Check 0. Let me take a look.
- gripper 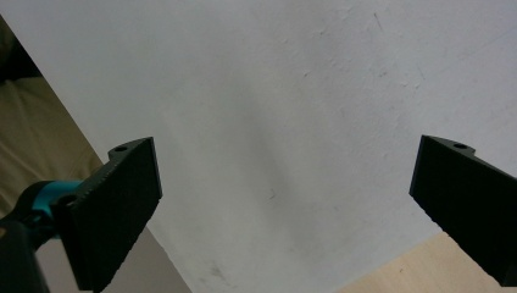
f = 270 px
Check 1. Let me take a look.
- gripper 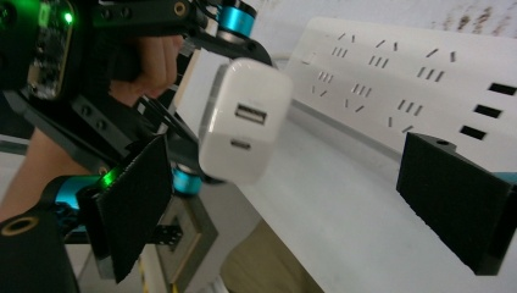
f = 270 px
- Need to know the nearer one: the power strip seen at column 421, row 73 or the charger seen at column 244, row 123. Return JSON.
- {"estimate": "charger"}
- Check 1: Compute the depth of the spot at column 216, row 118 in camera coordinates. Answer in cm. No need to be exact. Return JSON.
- {"estimate_cm": 10}
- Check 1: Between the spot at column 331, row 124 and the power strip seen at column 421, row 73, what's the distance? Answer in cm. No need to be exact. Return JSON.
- {"estimate_cm": 9}
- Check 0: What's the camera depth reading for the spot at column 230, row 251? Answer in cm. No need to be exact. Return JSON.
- {"estimate_cm": 22}
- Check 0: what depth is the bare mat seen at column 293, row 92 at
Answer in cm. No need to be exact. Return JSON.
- {"estimate_cm": 20}
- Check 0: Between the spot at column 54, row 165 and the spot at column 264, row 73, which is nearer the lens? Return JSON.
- {"estimate": "spot at column 264, row 73"}
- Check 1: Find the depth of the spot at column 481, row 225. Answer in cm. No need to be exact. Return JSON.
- {"estimate_cm": 7}
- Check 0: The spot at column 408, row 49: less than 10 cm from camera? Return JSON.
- {"estimate": false}
